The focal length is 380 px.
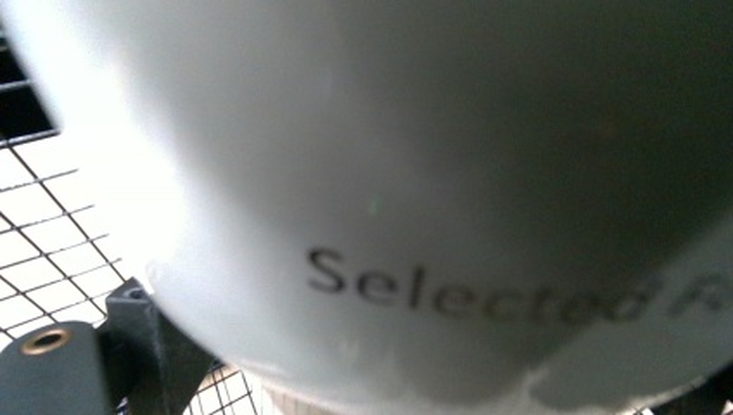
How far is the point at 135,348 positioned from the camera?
7.1 centimetres

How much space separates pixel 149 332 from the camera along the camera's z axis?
69 mm

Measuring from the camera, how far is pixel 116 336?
0.070m

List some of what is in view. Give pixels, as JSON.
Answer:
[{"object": "cup", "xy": [415, 173]}]
